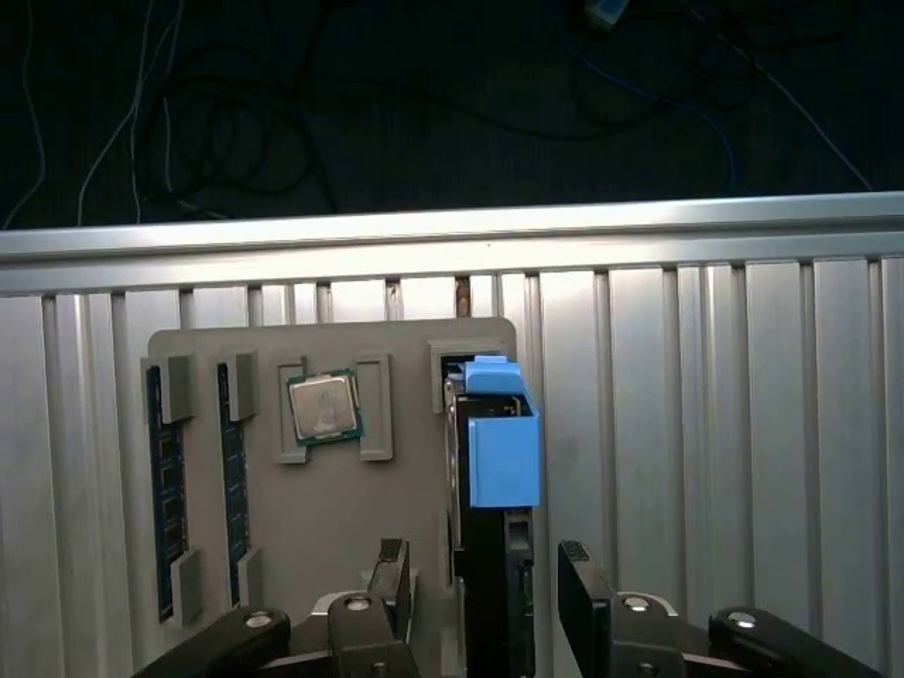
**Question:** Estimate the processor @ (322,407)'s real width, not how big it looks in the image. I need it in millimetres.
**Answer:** 37

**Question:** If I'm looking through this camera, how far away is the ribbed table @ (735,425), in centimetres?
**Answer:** 32.2

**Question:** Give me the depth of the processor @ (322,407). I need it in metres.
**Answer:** 0.301

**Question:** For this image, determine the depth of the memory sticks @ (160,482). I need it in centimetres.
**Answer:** 29.0

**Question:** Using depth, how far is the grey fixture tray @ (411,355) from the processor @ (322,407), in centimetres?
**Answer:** 5.6

